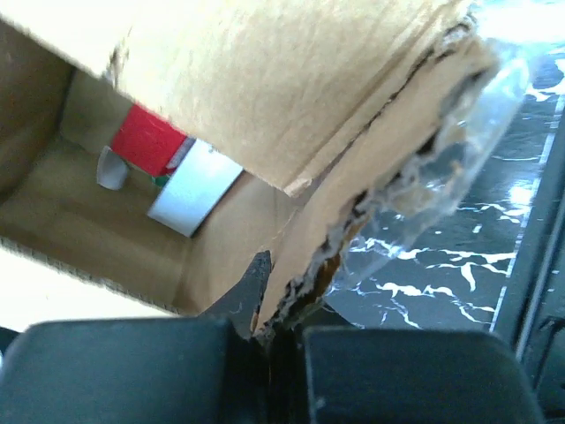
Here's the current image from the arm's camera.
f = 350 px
[INFO] farther of the point at (508,146) and the point at (313,101): The point at (508,146)
[INFO] depth to the point at (265,57): 93 mm
[INFO] distance camera to the point at (502,256): 246 mm
[INFO] depth of the point at (323,92): 95 mm
[INFO] Euclidean distance the point at (508,146) to the point at (502,256): 79 mm
[INFO] the point at (419,302) observed depth: 285 mm
[INFO] the point at (377,335) observed depth: 34 mm
